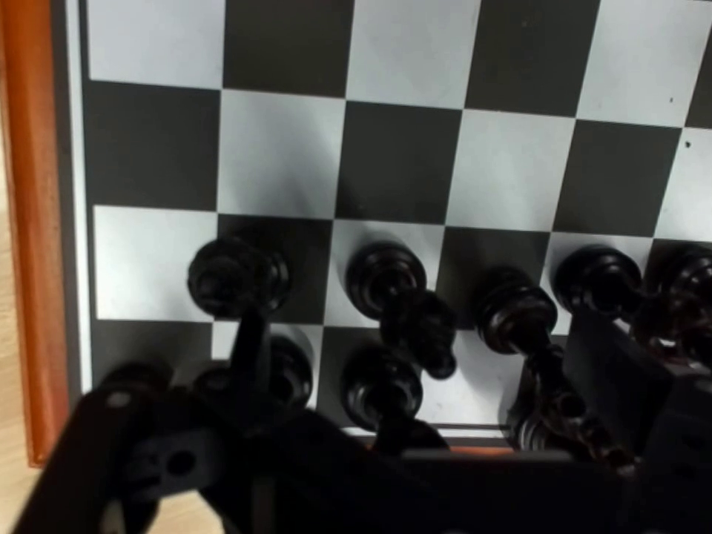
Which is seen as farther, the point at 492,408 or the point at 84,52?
the point at 492,408

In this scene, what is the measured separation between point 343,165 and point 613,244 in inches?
4.06

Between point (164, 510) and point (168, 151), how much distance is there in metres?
0.15

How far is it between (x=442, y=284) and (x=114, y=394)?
12.4cm

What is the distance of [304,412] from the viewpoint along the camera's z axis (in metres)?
0.10

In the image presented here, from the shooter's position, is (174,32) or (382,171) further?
(382,171)

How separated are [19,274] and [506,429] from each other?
0.19 m

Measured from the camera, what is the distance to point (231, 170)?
0.574 ft

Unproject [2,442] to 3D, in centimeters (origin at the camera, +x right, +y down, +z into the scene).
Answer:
(-14.3, 7.1, 21.2)

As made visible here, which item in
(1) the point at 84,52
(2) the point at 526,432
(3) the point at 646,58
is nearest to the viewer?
(1) the point at 84,52

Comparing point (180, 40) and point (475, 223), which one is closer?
point (180, 40)

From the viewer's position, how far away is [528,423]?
208mm

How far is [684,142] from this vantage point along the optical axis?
0.20 meters

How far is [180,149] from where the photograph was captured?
0.17 metres

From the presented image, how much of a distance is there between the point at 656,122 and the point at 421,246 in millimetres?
89

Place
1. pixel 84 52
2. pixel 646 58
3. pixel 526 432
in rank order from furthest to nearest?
1. pixel 526 432
2. pixel 646 58
3. pixel 84 52

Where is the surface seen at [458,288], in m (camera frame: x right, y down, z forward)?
(0.037, 0.008, 0.199)

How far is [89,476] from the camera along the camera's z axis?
0.273 feet

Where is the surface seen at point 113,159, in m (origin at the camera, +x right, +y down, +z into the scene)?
(-0.077, -0.034, 0.169)

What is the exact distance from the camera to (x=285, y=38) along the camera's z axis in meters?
0.17

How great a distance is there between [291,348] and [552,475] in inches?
4.52

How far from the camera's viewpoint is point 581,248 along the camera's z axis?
20.2cm

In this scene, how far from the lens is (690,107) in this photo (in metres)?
0.19
